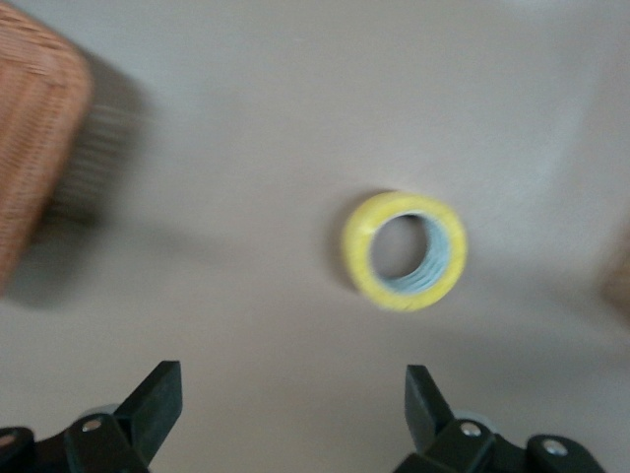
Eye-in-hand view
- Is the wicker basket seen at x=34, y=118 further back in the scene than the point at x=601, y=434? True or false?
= false
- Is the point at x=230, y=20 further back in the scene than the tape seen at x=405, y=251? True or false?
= false
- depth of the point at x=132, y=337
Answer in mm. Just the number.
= 389
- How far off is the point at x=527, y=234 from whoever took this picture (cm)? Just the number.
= 41.2
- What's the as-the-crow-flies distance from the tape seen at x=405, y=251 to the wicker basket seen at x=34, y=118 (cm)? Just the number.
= 36.9
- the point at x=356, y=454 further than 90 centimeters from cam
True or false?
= false
